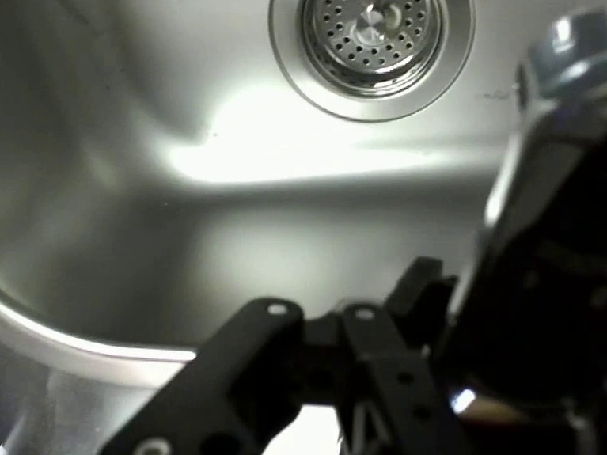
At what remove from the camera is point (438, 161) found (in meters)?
0.406

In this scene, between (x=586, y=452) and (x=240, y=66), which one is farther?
(x=240, y=66)

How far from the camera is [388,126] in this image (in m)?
0.399

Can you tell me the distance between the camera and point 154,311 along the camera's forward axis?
1.067 feet

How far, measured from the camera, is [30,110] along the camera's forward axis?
34.1cm

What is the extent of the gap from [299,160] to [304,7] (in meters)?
0.106

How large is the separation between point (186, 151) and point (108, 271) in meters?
0.117

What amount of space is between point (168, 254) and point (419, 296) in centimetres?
25.8

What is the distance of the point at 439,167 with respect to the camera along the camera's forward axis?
1.338ft

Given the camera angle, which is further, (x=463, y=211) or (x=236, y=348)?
(x=463, y=211)

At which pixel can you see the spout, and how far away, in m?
[592, 213], 0.082 m

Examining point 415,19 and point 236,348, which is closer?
point 236,348

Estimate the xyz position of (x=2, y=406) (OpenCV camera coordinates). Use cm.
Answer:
(-18.3, 10.9, 35.4)

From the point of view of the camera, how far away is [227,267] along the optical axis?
368mm

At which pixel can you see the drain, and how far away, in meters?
(370,23), 0.361 meters

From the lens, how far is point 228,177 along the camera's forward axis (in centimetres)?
42.7

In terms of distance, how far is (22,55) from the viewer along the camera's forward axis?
0.342m

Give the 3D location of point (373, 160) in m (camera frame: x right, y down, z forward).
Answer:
(0.050, -0.048, 0.414)

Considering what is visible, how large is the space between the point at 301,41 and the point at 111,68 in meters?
0.127
